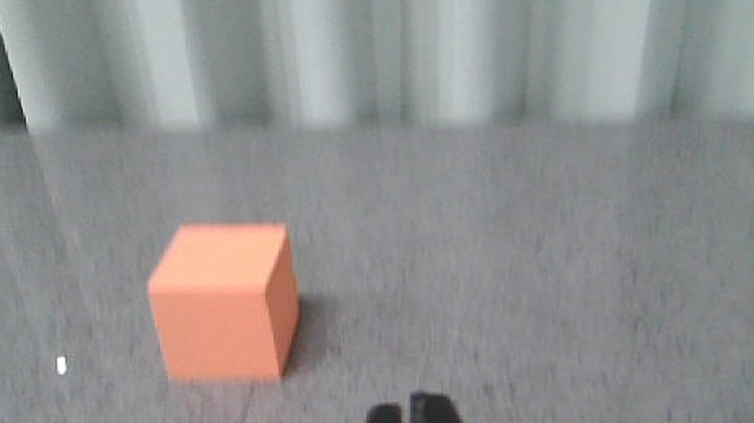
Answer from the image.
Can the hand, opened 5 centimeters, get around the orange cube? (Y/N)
N.

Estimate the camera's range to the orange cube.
About 40.4 centimeters.

